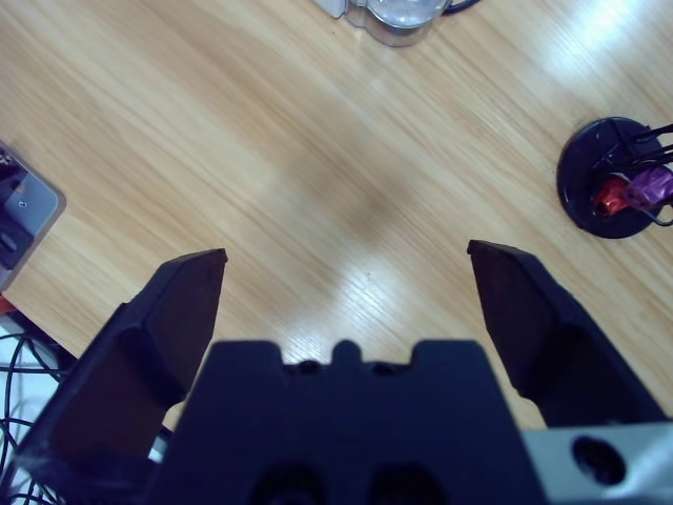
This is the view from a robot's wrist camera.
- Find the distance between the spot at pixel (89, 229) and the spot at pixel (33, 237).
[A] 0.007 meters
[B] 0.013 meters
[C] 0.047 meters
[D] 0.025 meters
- C
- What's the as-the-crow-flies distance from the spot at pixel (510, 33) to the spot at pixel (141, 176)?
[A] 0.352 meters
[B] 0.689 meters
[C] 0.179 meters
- A
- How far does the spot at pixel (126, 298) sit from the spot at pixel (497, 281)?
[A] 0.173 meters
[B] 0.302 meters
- B
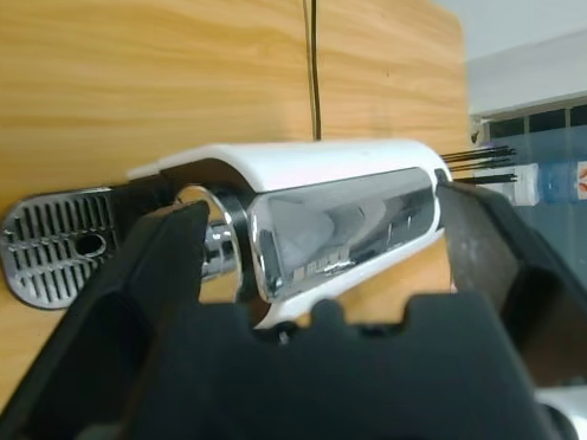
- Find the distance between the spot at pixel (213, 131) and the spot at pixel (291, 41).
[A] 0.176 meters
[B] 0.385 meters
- A
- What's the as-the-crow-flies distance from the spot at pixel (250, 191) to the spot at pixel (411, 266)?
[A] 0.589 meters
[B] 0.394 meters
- A
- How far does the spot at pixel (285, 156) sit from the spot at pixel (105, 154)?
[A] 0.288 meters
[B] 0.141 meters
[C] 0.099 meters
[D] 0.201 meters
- D
